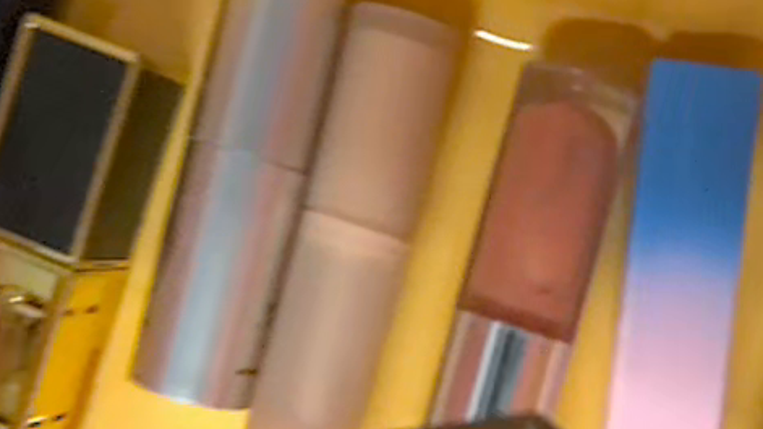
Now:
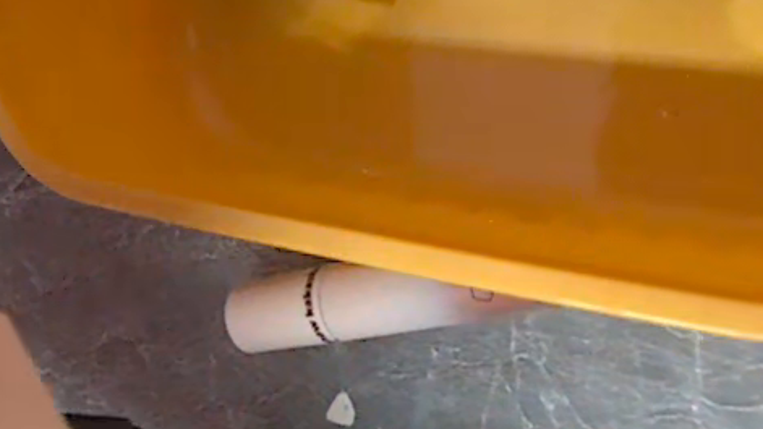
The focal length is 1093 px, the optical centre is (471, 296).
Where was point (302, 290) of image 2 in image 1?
out of view
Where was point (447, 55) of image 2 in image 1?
out of view
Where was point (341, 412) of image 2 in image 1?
out of view
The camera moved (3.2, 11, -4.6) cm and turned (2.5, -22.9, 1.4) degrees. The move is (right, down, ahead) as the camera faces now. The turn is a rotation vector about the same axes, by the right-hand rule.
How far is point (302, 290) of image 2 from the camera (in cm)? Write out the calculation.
Same point in image 1: out of view, so can't triangulate
Depth by eye ≈ 27.5 cm
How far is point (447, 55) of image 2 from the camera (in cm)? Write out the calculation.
Same point in image 1: out of view, so can't triangulate
Depth by eye ≈ 27.2 cm
